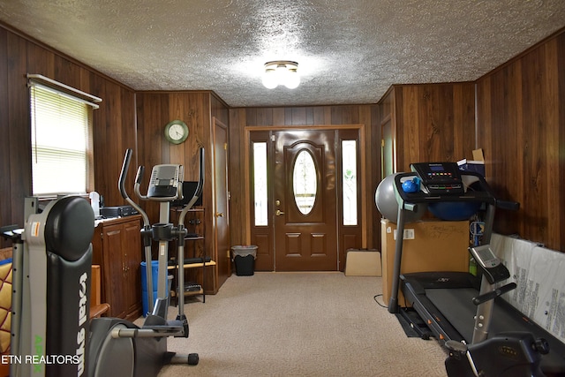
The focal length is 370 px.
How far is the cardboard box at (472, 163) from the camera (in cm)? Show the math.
Edge pixels: (456, 162), (484, 162)
Real span ≈ 30.5 cm
Span in pixels = 484 - 456 = 28 px
Distance from the camera = focal length * real span / span in pixels = 370 * 30.5 / 28 = 403.0 cm
